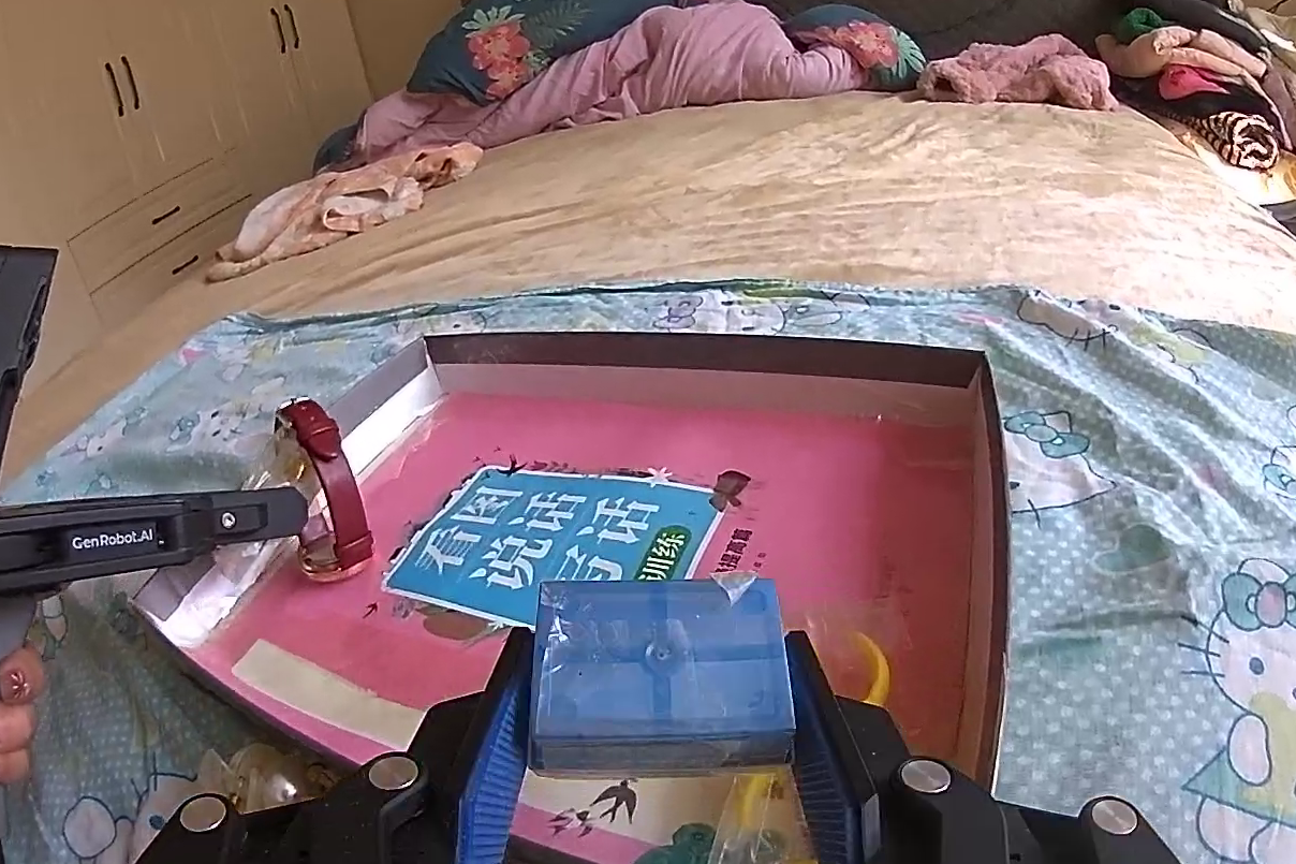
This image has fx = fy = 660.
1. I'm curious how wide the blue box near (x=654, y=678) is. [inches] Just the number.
1.6
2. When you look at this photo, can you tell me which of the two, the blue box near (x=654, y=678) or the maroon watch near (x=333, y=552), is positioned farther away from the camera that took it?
maroon watch
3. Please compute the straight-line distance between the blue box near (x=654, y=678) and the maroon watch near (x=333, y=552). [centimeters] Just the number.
18.8
